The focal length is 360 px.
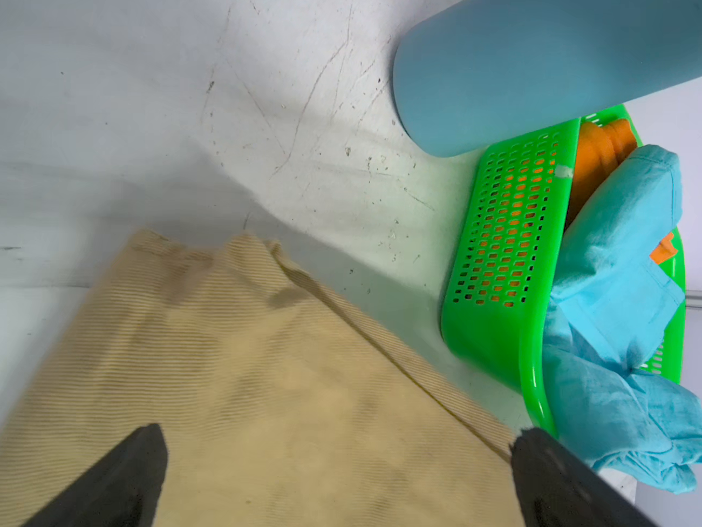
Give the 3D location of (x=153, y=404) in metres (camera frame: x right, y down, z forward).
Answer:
(-0.085, 0.056, 0.159)

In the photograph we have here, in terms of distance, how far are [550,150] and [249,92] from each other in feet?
0.702

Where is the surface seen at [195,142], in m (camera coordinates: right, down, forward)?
(-0.080, -0.058, 0.182)

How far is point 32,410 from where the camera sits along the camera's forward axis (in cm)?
14.2

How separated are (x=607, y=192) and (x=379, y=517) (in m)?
0.283

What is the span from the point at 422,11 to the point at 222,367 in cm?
28.9

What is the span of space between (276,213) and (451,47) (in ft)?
0.482

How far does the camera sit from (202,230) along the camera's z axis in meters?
0.185

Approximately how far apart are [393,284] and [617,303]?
26.5 centimetres

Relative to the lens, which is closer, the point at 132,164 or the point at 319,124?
the point at 132,164

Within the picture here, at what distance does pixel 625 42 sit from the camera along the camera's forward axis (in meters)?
0.173

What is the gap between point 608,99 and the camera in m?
0.201

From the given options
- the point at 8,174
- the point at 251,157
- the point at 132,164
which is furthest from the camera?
the point at 251,157

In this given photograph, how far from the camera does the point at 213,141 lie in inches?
7.37

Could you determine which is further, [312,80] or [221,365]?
[312,80]

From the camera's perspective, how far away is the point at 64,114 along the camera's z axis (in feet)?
0.488

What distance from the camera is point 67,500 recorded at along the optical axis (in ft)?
0.222

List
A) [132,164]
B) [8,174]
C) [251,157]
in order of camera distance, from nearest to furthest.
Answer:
[8,174]
[132,164]
[251,157]

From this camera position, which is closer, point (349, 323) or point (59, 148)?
point (59, 148)

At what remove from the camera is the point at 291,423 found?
18.6 cm

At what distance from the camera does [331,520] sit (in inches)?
7.91

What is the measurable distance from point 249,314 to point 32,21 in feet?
0.477

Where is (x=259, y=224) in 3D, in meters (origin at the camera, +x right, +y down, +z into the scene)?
(-0.052, -0.021, 0.203)
